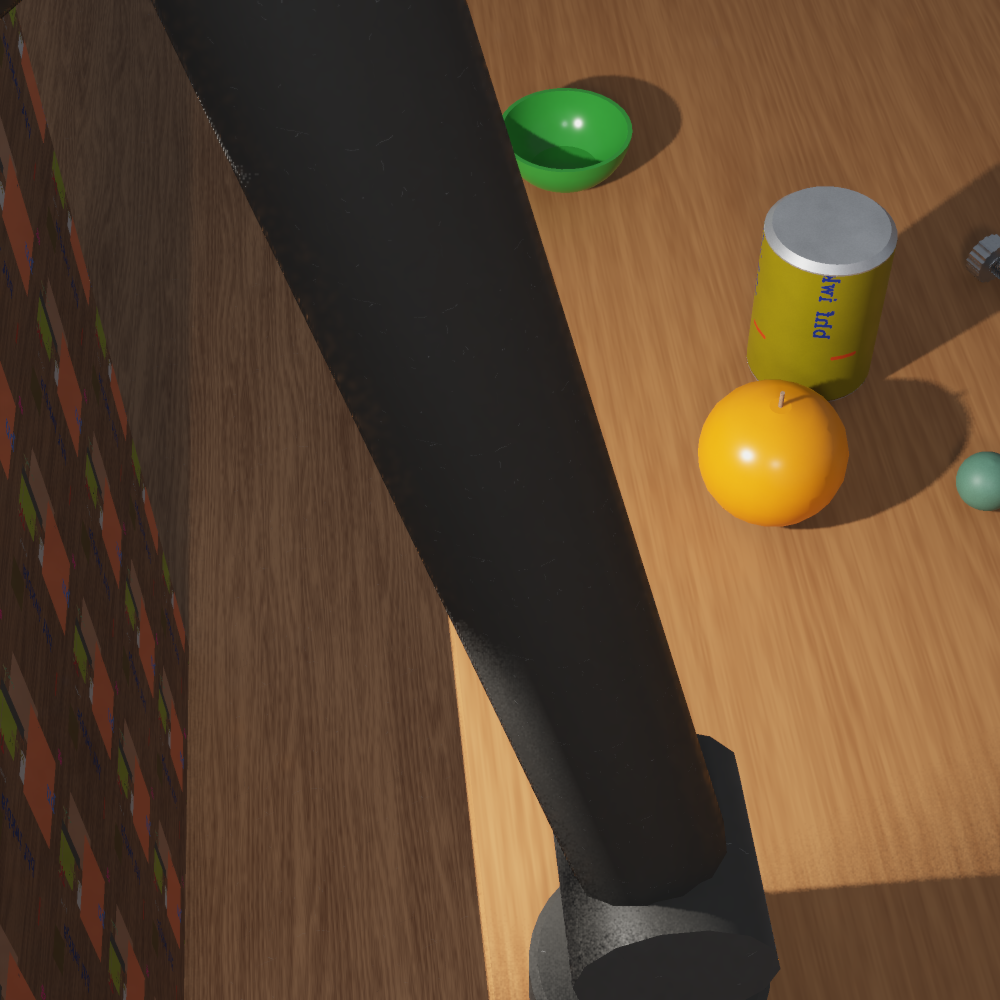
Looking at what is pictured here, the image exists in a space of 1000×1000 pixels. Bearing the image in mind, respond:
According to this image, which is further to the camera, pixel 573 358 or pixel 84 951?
pixel 84 951

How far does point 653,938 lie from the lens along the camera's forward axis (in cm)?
63.3

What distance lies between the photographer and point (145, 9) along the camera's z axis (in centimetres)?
282.7

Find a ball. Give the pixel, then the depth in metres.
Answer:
[980, 481], 0.931 metres

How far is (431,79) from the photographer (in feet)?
1.167

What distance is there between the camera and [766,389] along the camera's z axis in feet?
3.004

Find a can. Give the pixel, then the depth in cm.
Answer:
[820,289], 93.4 cm

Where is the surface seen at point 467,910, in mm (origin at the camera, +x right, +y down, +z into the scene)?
(-34, 429, 1774)

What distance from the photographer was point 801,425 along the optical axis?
899 millimetres

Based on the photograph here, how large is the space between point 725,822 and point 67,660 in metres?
0.757

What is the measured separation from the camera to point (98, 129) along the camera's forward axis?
262.3cm

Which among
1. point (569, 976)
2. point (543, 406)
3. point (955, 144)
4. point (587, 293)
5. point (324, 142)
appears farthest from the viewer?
point (955, 144)

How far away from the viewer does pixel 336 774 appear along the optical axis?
74.08 inches

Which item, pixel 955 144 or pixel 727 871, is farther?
pixel 955 144

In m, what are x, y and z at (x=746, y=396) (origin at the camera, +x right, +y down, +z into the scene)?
(0.133, -0.056, 0.915)

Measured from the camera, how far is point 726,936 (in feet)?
2.091

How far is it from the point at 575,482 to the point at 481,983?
135.6 centimetres

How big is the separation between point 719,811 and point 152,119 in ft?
7.200

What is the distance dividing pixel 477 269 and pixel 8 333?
2.879 ft
